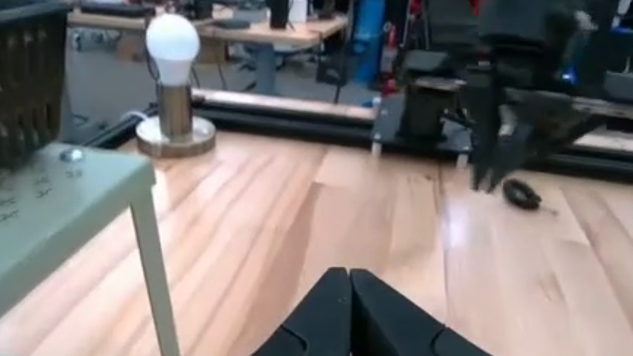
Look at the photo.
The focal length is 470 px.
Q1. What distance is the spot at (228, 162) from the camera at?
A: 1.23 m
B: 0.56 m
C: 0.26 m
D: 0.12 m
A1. B

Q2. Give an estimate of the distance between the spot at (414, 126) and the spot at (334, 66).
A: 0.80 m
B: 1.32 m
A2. B

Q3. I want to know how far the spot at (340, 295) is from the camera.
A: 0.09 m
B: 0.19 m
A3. A

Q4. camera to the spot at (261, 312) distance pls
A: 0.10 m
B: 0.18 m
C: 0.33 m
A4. C

